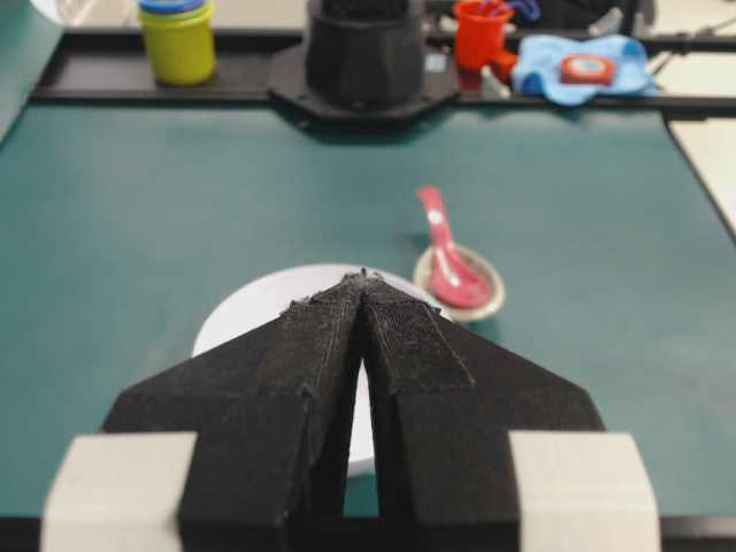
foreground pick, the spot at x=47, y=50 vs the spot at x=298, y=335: The spot at x=298, y=335
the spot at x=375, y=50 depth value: 76.9 cm
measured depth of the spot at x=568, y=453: 6.0 cm
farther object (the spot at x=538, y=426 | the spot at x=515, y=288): The spot at x=515, y=288
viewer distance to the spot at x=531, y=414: 6.6 cm
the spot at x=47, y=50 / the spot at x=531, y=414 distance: 91.3 cm
